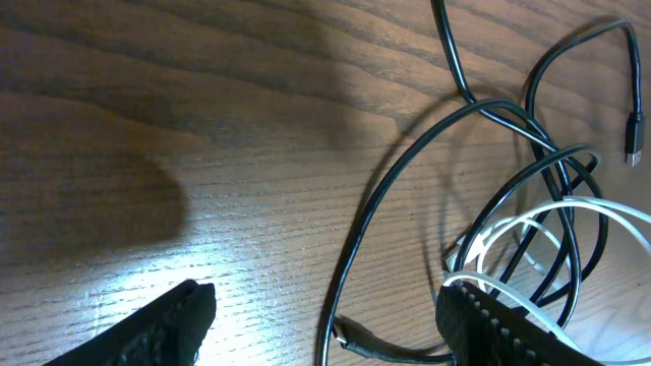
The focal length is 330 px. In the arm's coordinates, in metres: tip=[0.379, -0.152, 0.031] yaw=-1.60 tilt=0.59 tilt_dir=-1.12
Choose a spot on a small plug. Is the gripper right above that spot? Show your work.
Small plug: pixel (634, 143)
Where the gripper would land: (272, 252)
Gap right in the image ≈ 0.309 m
Gap up in the image ≈ 0.034 m
Image right, in the arm's axes = (cos(yaw), sin(yaw)) = (cos(-1.60), sin(-1.60)) = (-0.029, -1.000)
Image up, in the arm's axes = (-sin(yaw), cos(yaw)) = (1.000, -0.029)
Move = gap right × image right + gap up × image up = 0.309 × (-0.029, -1.000) + 0.034 × (1.000, -0.029) = (0.025, -0.310) m
Target = tip + move = (0.379, -0.152) + (0.025, -0.310) = (0.404, -0.462) m
Distance to move = √(0.025² + (-0.310)²) = 0.311 m
Lined up (within 0.02 m)? 0.311 ≥ 0.02, so no
